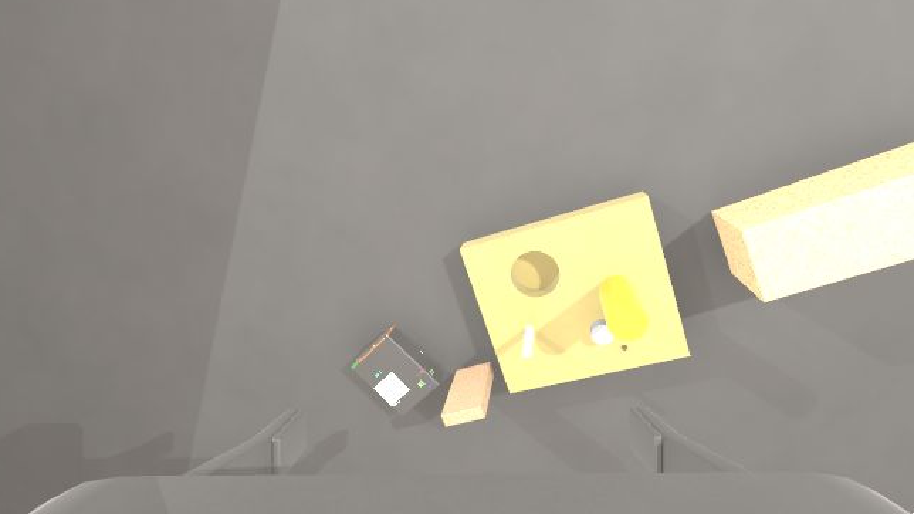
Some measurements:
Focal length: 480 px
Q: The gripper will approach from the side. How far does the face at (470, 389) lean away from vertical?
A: ~0 deg
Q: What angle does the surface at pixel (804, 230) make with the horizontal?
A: ~0 deg
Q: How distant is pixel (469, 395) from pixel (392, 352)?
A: ~0.07 meters
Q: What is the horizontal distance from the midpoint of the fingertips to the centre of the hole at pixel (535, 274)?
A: ~0.02 meters
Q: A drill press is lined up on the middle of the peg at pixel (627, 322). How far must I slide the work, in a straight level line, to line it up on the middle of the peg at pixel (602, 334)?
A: ~0.03 meters
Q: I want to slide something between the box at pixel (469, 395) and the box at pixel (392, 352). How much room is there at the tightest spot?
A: ~0.01 meters
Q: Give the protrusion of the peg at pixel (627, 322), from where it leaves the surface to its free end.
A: ~0.05 meters
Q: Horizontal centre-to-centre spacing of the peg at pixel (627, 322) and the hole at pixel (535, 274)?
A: ~0.06 meters
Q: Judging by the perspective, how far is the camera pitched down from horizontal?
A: ~69 deg
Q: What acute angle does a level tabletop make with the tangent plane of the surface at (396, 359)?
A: ~0 deg
